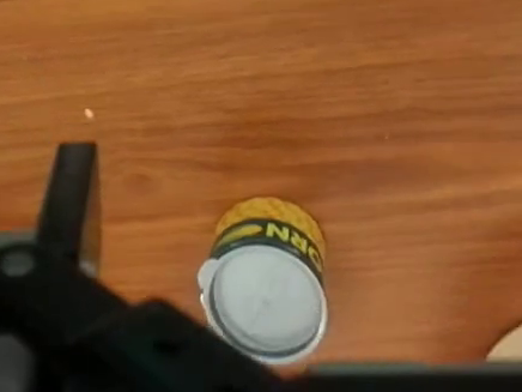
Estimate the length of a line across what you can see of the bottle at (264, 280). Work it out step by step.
True span: about 6.7 cm
Endpoints: (198, 285), (324, 277)
Span in pixels = sqrt((324 - 198)^2 + (285 - 277)^2) = 126 px
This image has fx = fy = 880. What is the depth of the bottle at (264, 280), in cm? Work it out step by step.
Distance = focal length * true span / span in pixels = 880 * 6.7 / 126 = 46.8 cm
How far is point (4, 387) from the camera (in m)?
0.11
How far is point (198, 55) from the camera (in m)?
0.49
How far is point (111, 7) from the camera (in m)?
0.49
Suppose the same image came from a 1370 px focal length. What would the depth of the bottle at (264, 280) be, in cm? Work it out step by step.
Distance = focal length * true span / span in pixels = 1370 * 6.7 / 126 = 72.8 cm
